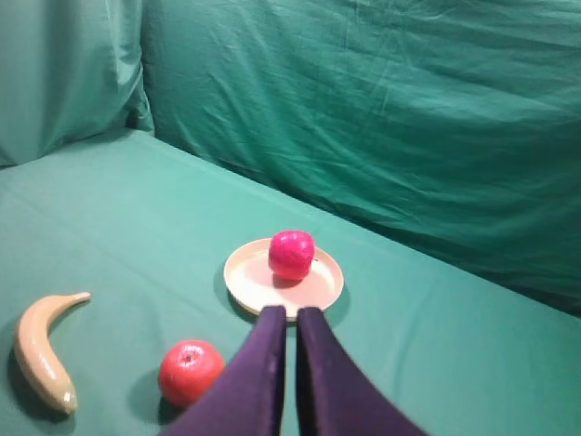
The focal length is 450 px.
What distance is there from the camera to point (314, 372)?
8.6 cm

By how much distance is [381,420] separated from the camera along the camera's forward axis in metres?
0.072

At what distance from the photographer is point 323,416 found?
73mm

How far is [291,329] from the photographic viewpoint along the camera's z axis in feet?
1.790
